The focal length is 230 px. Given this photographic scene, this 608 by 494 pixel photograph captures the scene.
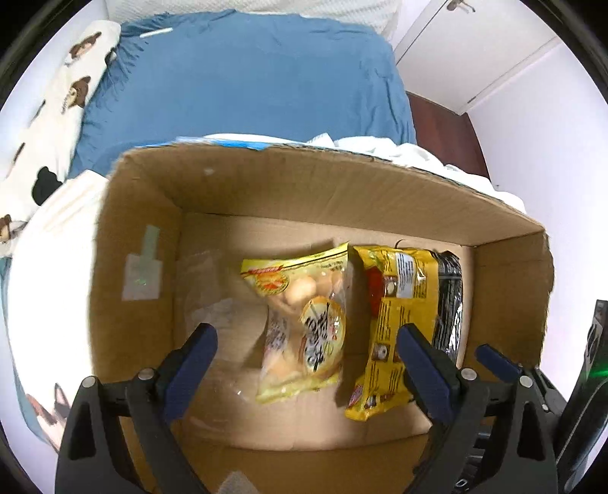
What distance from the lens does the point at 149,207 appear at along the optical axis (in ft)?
0.436

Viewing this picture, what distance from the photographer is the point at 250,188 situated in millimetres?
144

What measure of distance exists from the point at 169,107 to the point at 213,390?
2.564ft

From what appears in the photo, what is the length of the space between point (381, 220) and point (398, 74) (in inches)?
36.44

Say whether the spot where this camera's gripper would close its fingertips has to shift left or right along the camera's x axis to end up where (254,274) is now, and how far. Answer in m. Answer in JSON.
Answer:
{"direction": "left", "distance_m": 0.038}

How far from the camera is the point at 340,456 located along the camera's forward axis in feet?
0.590

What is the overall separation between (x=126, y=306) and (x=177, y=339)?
0.252 ft

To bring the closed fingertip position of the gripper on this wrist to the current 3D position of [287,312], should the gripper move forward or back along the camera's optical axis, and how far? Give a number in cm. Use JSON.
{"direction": "forward", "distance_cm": 3.1}

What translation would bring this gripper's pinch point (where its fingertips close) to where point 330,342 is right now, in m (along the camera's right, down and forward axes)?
(0.017, 0.024, 0.030)

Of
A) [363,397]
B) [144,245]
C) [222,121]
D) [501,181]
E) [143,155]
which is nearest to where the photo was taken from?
[143,155]

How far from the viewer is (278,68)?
0.594m

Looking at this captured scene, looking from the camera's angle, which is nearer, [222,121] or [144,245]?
[144,245]

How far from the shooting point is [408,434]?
207 mm

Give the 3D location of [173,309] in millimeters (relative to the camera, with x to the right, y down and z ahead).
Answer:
(-121, 44, 182)

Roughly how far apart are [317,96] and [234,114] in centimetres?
25.9

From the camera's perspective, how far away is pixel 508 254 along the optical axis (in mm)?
185

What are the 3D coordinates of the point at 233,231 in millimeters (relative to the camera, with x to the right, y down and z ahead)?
(-66, -25, 197)

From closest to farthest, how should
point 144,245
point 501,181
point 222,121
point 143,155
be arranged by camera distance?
1. point 143,155
2. point 144,245
3. point 222,121
4. point 501,181

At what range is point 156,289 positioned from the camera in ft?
0.509

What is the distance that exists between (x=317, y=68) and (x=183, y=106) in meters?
0.467

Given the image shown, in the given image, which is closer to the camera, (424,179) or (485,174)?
(424,179)

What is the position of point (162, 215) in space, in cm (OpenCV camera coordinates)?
(-11.2, -3.4, 15.2)

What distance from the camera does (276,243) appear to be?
20.3 centimetres

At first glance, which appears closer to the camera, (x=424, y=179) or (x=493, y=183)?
(x=424, y=179)

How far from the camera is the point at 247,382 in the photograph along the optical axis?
188 millimetres

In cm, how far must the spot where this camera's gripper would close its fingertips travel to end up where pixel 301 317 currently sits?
2.9

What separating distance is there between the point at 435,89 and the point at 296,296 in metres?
2.009
